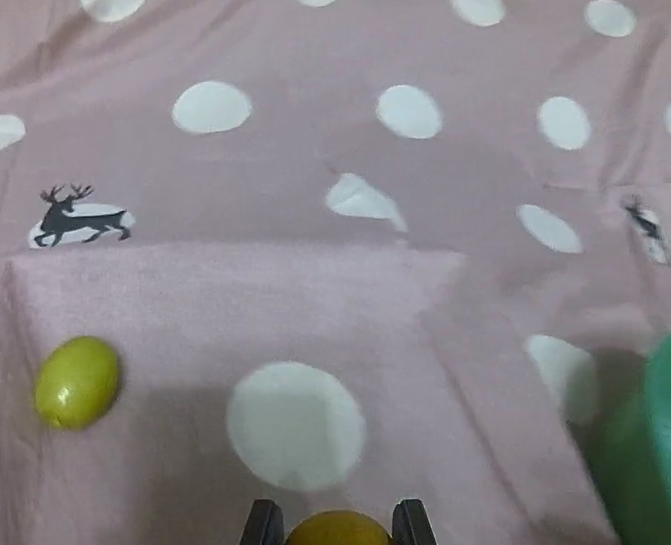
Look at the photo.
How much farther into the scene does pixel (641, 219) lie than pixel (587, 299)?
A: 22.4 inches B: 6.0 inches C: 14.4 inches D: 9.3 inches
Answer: B
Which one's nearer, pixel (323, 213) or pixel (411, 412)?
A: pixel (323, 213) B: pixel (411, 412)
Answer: B
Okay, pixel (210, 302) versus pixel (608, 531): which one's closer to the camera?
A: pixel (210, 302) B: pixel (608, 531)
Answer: B
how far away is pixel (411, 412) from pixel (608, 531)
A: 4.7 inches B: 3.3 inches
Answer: A
